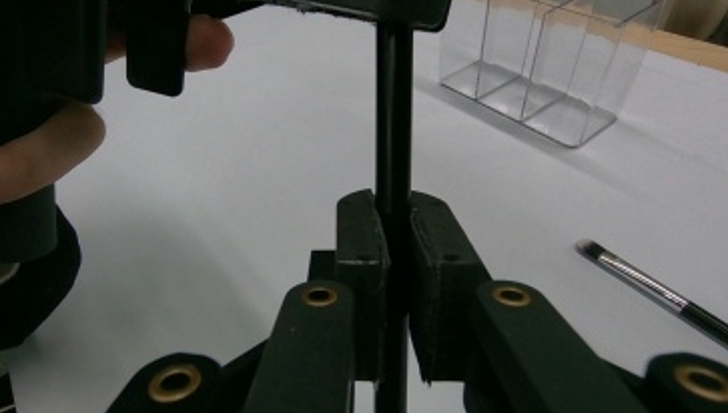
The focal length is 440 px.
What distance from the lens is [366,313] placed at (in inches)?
2.99

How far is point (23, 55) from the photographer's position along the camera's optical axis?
115 mm

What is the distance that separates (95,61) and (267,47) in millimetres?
346

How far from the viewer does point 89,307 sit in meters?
0.225

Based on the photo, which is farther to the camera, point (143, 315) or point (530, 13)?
point (530, 13)

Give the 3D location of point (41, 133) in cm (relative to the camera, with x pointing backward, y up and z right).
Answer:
(-12.3, 2.1, -9.5)

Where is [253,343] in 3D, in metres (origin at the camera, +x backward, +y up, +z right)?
(-0.206, -0.065, -0.052)

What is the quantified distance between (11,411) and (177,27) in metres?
0.189

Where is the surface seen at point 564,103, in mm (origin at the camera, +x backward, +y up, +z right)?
(-279, 66, 127)

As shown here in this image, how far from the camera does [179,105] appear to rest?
36.4 cm

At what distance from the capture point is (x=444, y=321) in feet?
0.251

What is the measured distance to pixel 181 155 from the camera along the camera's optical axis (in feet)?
1.030

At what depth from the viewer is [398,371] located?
8.9 cm

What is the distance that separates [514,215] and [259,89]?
239mm

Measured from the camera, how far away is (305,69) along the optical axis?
397 millimetres

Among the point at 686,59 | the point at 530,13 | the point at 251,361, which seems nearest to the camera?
the point at 251,361

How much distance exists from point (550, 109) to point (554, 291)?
0.132 meters

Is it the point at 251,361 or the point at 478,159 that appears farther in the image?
the point at 478,159

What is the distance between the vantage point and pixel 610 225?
9.74 inches

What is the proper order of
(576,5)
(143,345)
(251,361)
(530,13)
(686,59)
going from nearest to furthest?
(251,361) → (143,345) → (530,13) → (576,5) → (686,59)

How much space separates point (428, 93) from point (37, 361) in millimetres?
308

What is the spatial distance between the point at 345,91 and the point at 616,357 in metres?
0.268

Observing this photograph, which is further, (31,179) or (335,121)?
(335,121)
